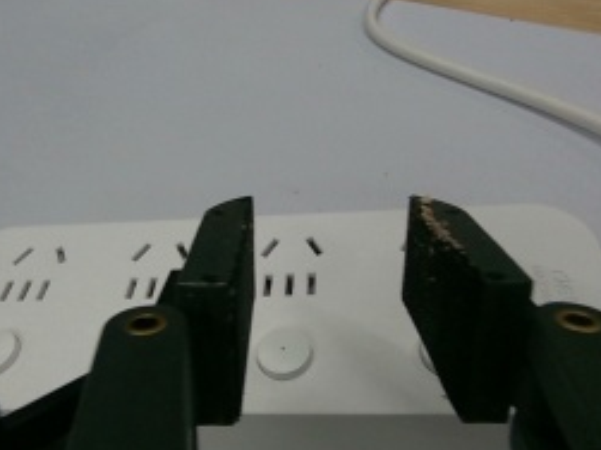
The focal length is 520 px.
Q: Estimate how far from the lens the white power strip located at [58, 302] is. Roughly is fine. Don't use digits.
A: six inches
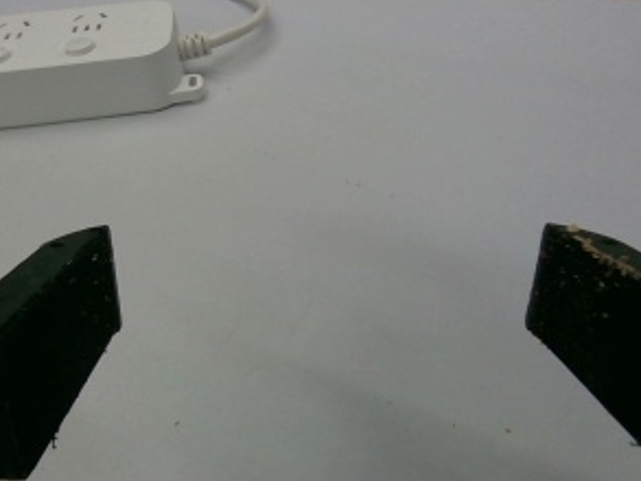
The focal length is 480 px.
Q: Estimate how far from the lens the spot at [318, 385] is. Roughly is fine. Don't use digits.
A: six inches
